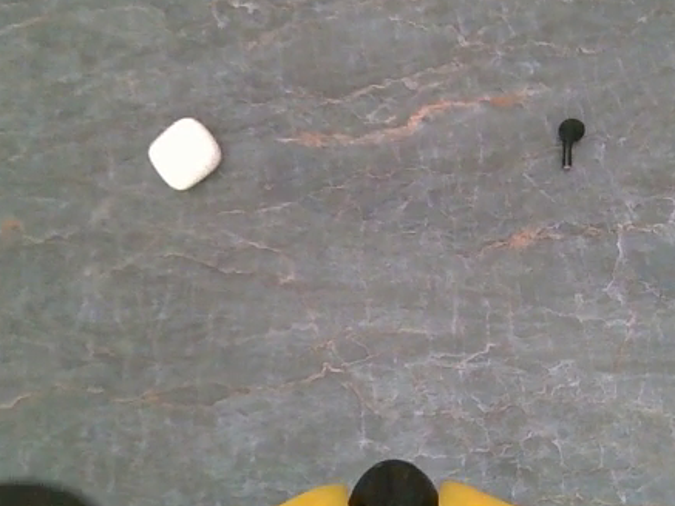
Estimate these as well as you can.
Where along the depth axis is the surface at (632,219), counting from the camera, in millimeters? ~370 millimeters
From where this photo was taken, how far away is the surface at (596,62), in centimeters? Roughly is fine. ~40 centimeters
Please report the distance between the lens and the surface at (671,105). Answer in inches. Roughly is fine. ~15 inches
